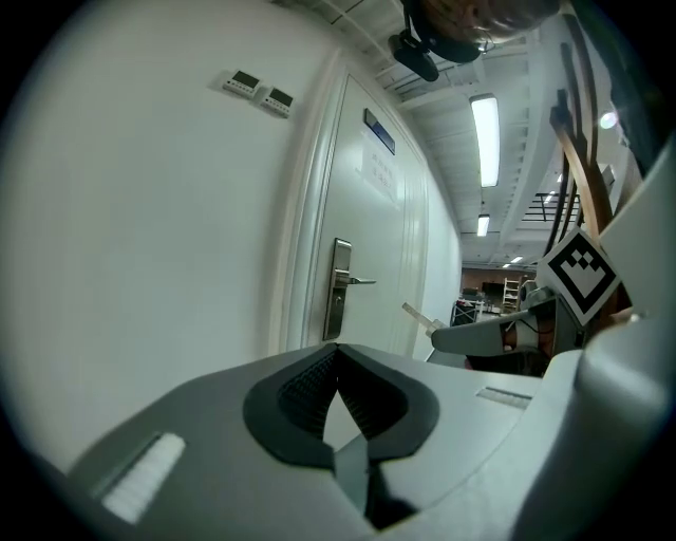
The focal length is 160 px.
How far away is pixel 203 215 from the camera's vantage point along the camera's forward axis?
0.790 feet

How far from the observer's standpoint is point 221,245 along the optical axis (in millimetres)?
272

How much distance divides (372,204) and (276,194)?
413mm

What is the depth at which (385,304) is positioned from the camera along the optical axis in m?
0.745

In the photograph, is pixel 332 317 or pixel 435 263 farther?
pixel 435 263

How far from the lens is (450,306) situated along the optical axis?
8.737ft

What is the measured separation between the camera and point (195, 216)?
231 millimetres

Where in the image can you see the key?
[420,318]

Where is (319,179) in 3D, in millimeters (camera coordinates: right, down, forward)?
(-53, -258, 423)

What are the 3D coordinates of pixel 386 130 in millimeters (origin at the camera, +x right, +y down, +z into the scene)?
(266, -764, 700)

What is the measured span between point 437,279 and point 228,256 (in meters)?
1.824

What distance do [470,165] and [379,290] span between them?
217.4 cm

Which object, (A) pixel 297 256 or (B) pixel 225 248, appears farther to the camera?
(A) pixel 297 256

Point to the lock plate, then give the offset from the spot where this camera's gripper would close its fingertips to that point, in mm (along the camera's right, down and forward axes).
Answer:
(340, 288), offset (1, 14, 406)

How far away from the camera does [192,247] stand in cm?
23.4

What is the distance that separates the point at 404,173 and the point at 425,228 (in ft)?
1.530

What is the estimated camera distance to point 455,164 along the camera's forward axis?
5.018 ft

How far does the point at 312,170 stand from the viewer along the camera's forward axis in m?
0.399

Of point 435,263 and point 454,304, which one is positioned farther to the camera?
point 454,304
